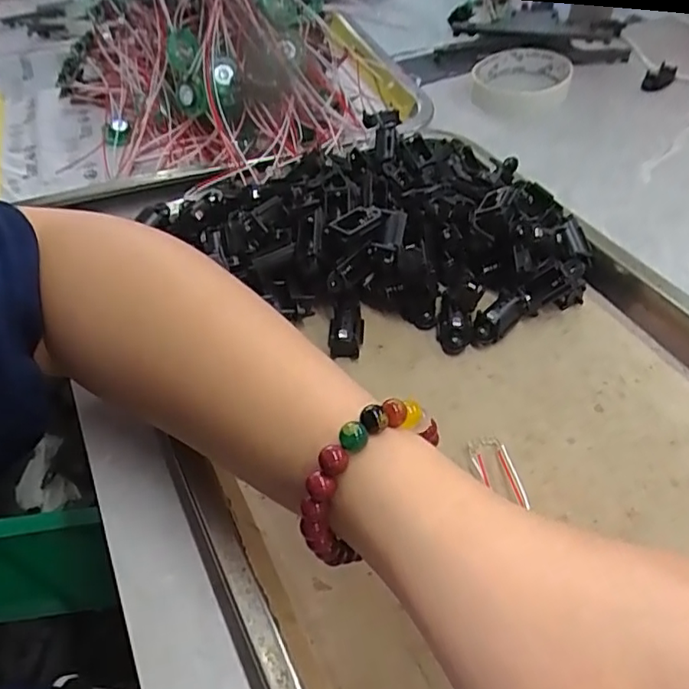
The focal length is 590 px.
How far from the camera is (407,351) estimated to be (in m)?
0.311

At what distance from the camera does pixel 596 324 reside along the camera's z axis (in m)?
0.316

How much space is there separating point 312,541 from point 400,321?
172 millimetres

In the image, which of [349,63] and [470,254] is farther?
[349,63]

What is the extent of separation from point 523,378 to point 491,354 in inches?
0.84

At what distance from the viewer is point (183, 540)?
0.250 meters

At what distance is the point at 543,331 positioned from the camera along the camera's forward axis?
31.3 cm

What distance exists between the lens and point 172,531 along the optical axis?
0.252m

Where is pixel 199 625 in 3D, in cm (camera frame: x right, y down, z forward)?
(-5.6, 10.9, 22.8)

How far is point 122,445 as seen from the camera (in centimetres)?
27.9

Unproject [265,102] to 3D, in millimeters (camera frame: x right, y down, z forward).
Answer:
(-53, -162, 395)

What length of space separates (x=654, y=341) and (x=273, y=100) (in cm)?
27.9

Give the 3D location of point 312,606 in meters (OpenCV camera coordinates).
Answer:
(-0.012, 0.100, 0.224)

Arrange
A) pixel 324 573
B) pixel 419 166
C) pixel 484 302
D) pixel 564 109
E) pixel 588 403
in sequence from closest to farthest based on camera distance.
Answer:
pixel 324 573
pixel 588 403
pixel 484 302
pixel 419 166
pixel 564 109

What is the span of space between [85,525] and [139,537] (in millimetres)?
308

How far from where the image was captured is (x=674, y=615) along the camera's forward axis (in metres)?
0.116

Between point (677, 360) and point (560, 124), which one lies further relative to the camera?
point (560, 124)

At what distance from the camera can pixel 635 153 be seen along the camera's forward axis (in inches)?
16.89

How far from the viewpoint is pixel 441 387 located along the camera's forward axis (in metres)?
0.295

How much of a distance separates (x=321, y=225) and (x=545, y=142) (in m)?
0.226

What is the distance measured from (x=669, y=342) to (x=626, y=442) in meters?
0.069

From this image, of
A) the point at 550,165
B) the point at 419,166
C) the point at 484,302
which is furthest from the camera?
the point at 550,165

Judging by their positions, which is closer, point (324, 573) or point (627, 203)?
point (324, 573)
